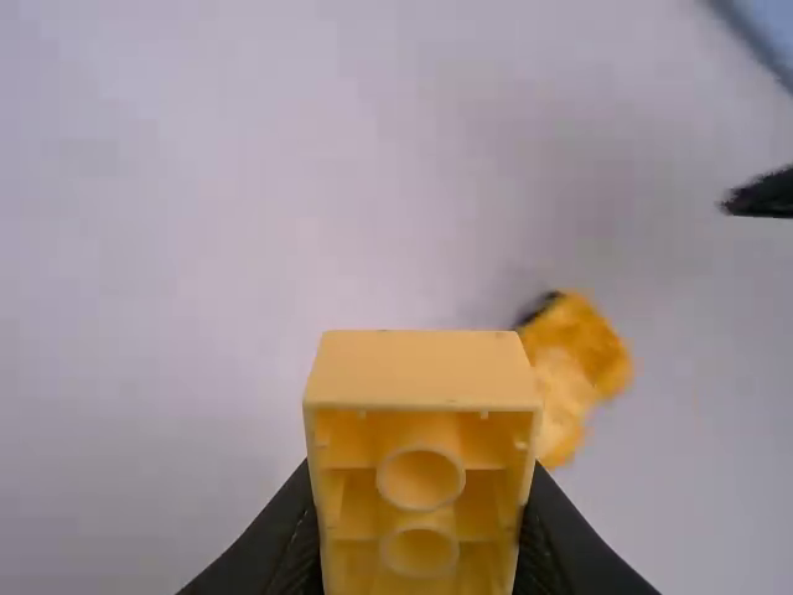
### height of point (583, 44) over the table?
0.0 in

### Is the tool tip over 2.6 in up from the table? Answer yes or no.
Yes

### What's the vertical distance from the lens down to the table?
9.1 in

